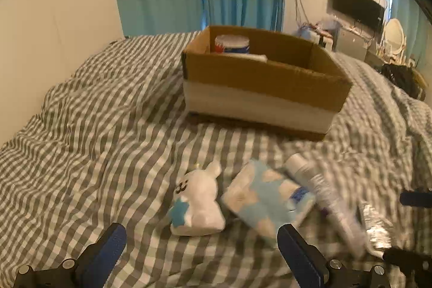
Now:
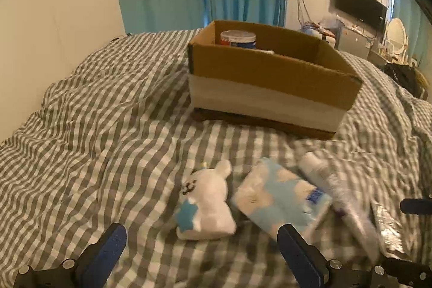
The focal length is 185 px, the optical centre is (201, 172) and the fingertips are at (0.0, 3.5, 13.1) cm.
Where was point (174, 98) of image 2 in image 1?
[170, 102]
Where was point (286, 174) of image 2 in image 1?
[272, 175]
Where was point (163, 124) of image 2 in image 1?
[159, 127]
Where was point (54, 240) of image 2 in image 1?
[57, 237]
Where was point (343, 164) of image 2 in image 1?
[331, 165]
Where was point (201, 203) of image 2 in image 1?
[192, 201]
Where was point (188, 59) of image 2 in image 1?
[183, 66]
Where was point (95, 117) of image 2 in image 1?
[94, 120]
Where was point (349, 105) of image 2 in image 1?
[339, 108]
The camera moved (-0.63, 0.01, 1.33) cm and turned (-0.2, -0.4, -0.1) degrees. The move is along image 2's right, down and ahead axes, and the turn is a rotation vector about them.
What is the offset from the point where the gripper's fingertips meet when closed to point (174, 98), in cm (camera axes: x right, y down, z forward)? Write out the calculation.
In image 1: (170, 102)
Lens distortion: small
Corrected for the turn = (170, 102) rotated by (0.2, 0.4, 0.1) degrees = (171, 101)
Parallax in x = 171 - 174 = -3 px, too small to triangulate
Depth by eye ~ 26.3 cm
Right of the camera ~ -4.2 cm
Down from the camera ~ -11.2 cm
Offset = (right, down, depth) - fingertips = (-4.2, -11.2, 26.3) - (0.0, 3.5, 13.1) = (-4.2, -14.7, 13.2) cm
Is that point where the fingertips would close? no
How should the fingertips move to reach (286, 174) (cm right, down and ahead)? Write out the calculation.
In image 1: (272, 175)
Lens distortion: too large to triangulate
Depth by eye ~ 14.0 cm
Right of the camera ~ 6.9 cm
Down from the camera ~ 0.2 cm
Offset = (right, down, depth) - fingertips = (6.9, 0.2, 14.0) - (0.0, 3.5, 13.1) = (6.9, -3.3, 0.9) cm
Is that point where the fingertips would close? no
